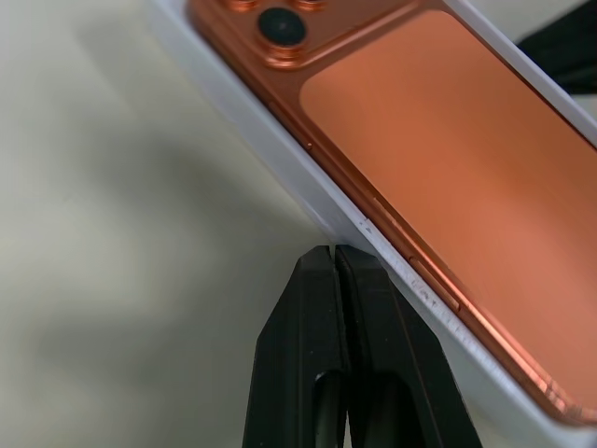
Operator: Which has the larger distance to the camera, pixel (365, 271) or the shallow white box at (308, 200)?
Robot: the shallow white box at (308, 200)
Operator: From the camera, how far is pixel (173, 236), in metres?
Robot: ~0.099 metres
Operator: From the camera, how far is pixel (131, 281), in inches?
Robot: ~3.6 inches
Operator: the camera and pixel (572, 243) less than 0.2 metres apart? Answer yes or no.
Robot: yes
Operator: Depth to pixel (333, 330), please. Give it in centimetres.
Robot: ~6.1 centimetres
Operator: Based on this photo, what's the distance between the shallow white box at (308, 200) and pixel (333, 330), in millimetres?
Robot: ~43 millimetres
